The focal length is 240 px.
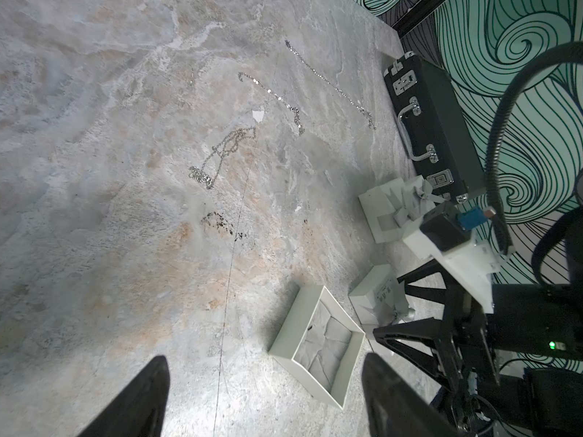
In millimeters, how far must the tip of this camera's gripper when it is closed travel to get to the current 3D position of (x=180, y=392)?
120

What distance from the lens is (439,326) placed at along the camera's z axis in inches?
9.60

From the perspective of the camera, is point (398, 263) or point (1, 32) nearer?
point (1, 32)

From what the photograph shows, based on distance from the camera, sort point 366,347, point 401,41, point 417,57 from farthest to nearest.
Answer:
point 401,41 > point 417,57 > point 366,347

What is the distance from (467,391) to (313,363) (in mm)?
315

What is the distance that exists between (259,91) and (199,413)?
30.5cm

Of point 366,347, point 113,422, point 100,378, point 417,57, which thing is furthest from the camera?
point 417,57

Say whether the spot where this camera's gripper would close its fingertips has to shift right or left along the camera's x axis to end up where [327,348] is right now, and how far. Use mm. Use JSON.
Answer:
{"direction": "right", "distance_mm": 46}

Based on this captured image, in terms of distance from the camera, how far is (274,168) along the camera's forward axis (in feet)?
0.92

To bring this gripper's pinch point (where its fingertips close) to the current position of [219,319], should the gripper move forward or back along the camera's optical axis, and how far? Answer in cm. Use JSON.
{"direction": "forward", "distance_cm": 10.4}

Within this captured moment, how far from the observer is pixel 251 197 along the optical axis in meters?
0.25

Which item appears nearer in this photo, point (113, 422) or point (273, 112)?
point (113, 422)

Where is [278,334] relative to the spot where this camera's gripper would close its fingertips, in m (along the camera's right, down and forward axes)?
(-0.003, 0.051, 0.137)

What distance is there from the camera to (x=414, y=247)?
0.26m

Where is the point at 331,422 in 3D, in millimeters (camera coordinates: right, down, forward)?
(38, 190, 245)

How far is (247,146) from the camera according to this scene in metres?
0.26

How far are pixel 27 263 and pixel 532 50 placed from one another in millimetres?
871

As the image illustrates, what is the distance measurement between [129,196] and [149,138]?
5.2 cm

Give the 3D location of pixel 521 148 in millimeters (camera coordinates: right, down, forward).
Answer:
(504, -145, 605)

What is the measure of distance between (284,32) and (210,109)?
0.20 metres

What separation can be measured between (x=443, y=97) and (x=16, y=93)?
657 mm

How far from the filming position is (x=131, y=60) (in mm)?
203

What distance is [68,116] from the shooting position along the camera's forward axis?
0.16 m

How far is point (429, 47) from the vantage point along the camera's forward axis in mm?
700

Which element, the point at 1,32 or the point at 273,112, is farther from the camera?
the point at 273,112

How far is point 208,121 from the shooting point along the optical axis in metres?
0.24

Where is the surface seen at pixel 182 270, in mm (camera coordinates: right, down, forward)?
(-88, 39, 188)
